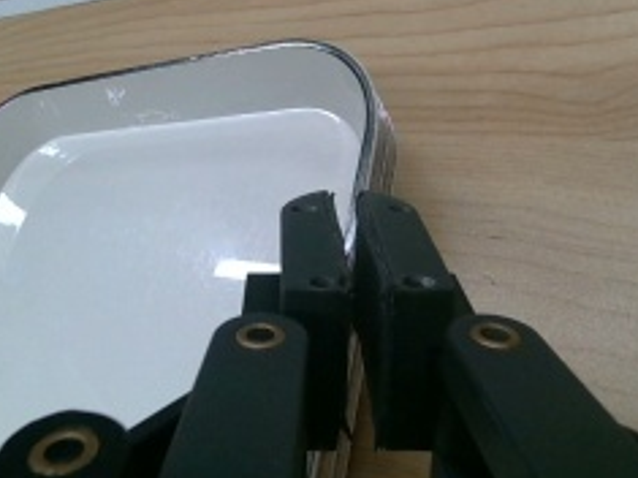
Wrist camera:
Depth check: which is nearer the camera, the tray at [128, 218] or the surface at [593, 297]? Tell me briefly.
The surface at [593, 297], it seems.
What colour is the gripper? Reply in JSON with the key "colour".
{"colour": "black"}
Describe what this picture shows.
A robot gripper is closing around the edge of a white tray with a dark rim on a light wooden surface.
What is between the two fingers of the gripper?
the rim of the tray
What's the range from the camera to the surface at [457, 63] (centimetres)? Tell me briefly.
Close to 16.1cm.
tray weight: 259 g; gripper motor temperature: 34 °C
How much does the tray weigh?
The tray weighs 259 g.
